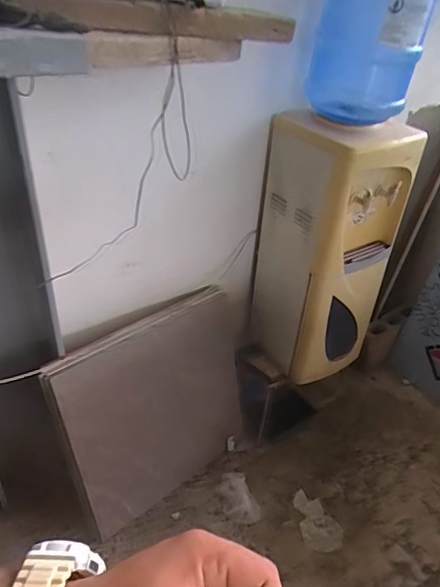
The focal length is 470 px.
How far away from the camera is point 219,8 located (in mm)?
835

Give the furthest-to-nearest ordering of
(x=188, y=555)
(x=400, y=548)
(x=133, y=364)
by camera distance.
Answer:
(x=400, y=548) > (x=133, y=364) > (x=188, y=555)

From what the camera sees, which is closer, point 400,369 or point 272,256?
point 272,256

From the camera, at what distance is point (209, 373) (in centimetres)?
152.0

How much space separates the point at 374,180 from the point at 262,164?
0.948ft

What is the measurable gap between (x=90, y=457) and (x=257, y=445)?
2.090ft

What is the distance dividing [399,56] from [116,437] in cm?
116.2

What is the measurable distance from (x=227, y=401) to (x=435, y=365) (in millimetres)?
847

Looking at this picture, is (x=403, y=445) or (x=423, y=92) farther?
(x=403, y=445)

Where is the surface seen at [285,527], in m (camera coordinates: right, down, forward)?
(0.203, 0.728, 1.459)

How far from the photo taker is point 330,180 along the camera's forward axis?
1.097 m

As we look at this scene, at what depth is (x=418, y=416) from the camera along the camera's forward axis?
1.815 m

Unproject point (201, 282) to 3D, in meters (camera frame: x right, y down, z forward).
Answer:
(-0.058, -0.034, 1.444)

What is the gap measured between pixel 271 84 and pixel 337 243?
1.336 ft

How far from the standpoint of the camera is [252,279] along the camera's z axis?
151.9 centimetres

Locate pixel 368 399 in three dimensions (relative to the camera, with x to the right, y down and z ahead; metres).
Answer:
(0.592, 0.421, 1.859)

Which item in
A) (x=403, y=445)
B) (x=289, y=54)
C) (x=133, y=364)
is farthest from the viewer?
(x=403, y=445)

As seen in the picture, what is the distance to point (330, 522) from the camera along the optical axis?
148.3cm

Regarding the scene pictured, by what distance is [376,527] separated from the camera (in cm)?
148.1

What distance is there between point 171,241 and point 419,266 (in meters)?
1.160

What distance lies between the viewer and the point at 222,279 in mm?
1427

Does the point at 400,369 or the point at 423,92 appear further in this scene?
the point at 400,369

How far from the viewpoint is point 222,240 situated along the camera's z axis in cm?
135.4
